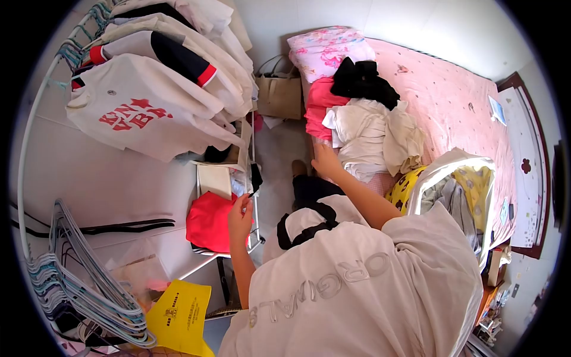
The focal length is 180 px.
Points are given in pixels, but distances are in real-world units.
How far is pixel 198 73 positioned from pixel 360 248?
427mm

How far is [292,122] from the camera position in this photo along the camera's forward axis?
4.476 ft

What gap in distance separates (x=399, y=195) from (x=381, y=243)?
1.457ft

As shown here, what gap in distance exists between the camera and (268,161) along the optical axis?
4.418 ft

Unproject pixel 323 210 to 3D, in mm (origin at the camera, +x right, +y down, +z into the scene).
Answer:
(90, 61, 449)

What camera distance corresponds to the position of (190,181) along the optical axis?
3.374 ft

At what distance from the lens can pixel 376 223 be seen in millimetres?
368

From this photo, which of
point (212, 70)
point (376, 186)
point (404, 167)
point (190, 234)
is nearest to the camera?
point (212, 70)

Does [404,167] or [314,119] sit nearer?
[404,167]

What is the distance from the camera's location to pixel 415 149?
61.2 cm

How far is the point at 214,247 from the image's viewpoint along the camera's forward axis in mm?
873

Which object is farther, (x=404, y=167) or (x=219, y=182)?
(x=219, y=182)

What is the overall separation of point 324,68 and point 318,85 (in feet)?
0.320

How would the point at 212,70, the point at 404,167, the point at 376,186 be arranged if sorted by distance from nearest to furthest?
the point at 212,70, the point at 404,167, the point at 376,186

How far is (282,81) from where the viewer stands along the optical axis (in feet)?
3.567

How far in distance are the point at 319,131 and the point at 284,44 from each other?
25.71 inches

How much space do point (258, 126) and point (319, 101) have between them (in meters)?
0.656

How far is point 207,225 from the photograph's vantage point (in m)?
0.899

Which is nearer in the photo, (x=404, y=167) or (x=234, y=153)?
(x=404, y=167)

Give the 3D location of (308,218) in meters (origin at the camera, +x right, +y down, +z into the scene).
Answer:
(0.049, 0.074, 0.422)

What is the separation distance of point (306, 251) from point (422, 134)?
75.4 centimetres

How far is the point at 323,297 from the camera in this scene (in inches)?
6.98

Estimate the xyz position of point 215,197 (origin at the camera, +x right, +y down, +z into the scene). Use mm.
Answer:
(-416, 66, 1007)
